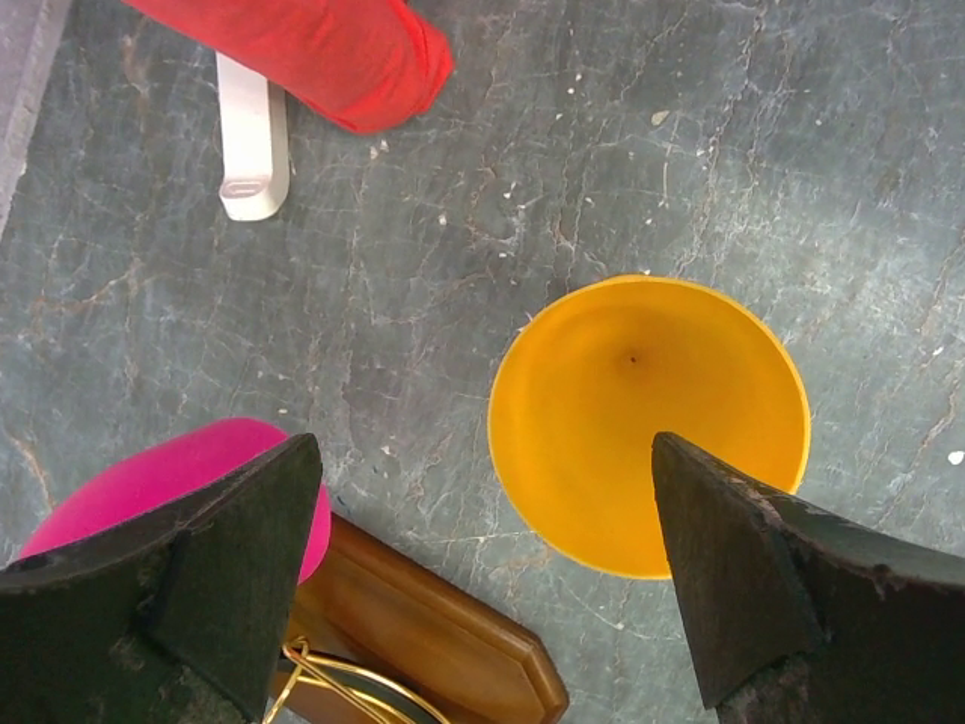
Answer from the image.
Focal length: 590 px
Which way should the yellow cup be pushed to move it toward the middle of the photo, right or left?
A: right B: left
B
Is the gripper's horizontal pixel coordinate larger or smaller than the yellow cup's, when x is measured from the right edge of the camera image?
A: larger B: smaller
A
